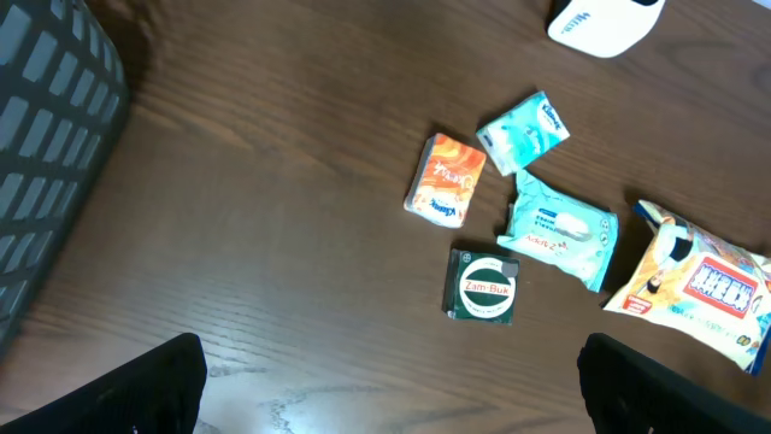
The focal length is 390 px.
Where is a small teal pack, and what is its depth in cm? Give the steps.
Position in the image: (518, 138)
Edges: (491, 155), (555, 113)
Apparent size = sqrt((555 - 491)**2 + (155 - 113)**2) = 77 px
True size ~ 7.5 cm
Distance = focal length * true size / apparent size = 390 * 7.5 / 77 = 38.0 cm
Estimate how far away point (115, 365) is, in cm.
31.4
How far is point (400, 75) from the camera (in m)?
0.37
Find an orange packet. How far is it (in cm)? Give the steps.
Position in the image: (437, 200)
Edges: (430, 221), (460, 142)
Apparent size = sqrt((460 - 430)**2 + (221 - 142)**2) = 85 px
True size ~ 7.6 cm
Distance = focal length * true size / apparent size = 390 * 7.6 / 85 = 34.9 cm
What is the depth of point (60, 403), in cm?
6.5
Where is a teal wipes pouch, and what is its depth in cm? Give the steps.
Position in the image: (563, 233)
Edges: (511, 208), (611, 256)
Apparent size = sqrt((611 - 511)**2 + (256 - 208)**2) = 111 px
True size ~ 11.2 cm
Distance = focal length * true size / apparent size = 390 * 11.2 / 111 = 39.4 cm
